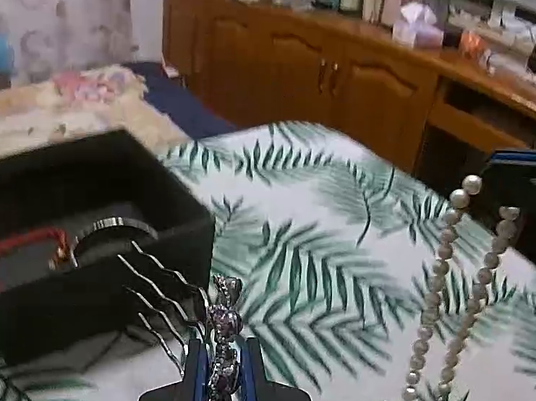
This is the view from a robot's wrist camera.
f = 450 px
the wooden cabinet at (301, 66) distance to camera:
1470mm
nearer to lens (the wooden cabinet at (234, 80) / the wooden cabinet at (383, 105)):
The wooden cabinet at (383, 105)
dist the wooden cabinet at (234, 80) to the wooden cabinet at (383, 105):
768mm
